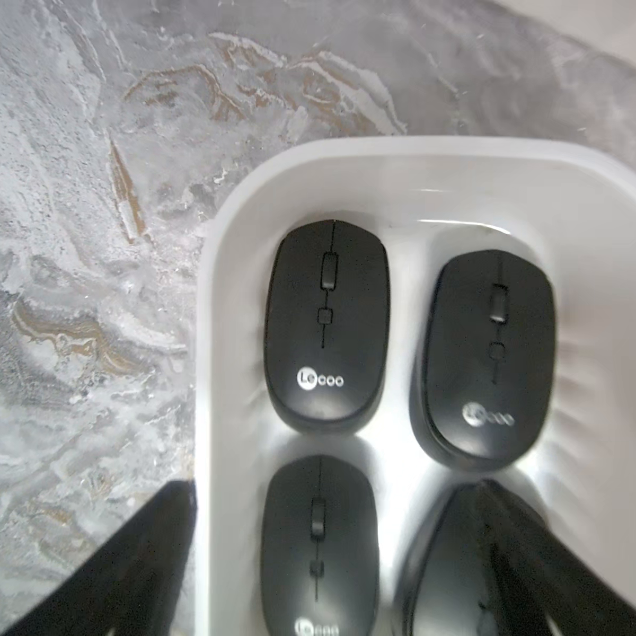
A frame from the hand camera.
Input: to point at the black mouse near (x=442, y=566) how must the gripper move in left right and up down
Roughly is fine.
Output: right: 5 cm / down: 9 cm
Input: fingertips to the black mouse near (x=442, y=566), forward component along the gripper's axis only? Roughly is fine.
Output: approximately 4 cm
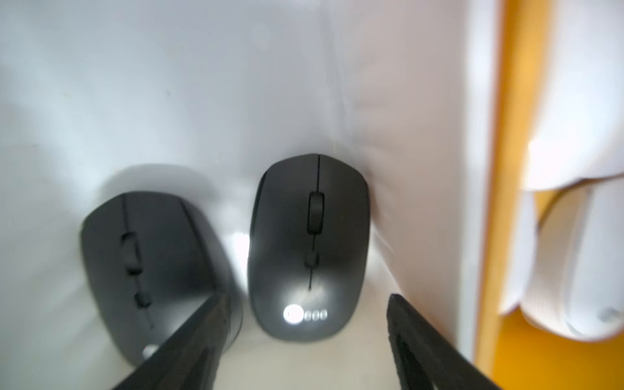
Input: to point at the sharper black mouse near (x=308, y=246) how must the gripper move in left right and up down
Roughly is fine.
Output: right: 0 cm / up: 2 cm
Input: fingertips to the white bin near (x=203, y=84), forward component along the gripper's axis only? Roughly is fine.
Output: approximately 5 cm
